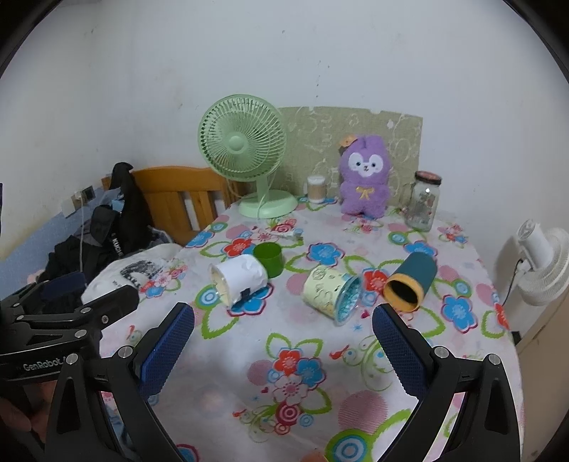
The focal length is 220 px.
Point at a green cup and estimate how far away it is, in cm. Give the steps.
Pixel: (267, 252)
Endpoints: (261, 243), (281, 272)
Apparent size = √((281 − 261)² + (272 − 243)²) = 35 px
Actual size ≈ 6.6 cm
Depth = focal length × actual size / apparent size = 220 × 6.6 / 35 = 41.5 cm
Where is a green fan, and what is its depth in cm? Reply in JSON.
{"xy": [242, 137], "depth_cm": 43.0}
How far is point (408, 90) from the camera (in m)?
0.41
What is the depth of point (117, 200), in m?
0.82
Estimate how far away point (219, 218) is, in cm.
60.5
